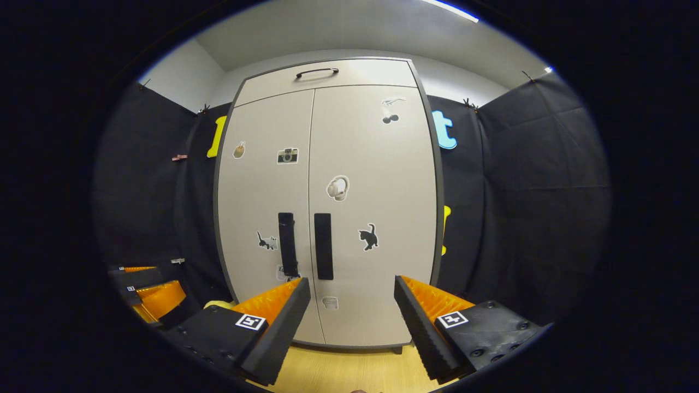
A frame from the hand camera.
**Question:** Find the cabinet. Give the pixel, then the depth in centimeters. Answer in JSON.
**Answer:** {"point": [327, 208], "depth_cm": 33.2}

**Question:** For this image, determine the depth of point x=274, y=153. [centimeters] Answer in JSON.
**Answer:** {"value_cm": 34.2}

